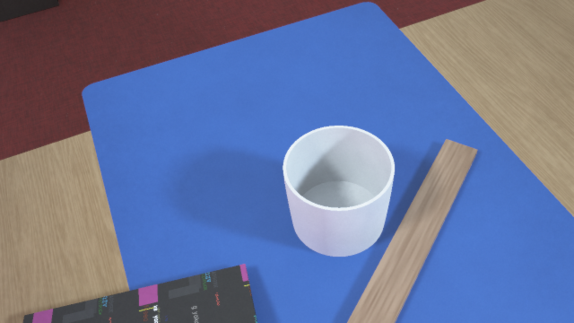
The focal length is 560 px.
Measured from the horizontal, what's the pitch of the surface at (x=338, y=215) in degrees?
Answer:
89°.
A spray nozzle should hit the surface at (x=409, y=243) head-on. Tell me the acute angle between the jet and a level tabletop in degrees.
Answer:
90°.
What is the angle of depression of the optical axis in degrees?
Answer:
49°.
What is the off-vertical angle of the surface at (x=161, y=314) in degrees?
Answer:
80°.
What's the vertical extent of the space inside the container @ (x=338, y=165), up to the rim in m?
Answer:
0.06 meters.
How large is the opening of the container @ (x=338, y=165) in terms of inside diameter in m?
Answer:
0.07 meters.
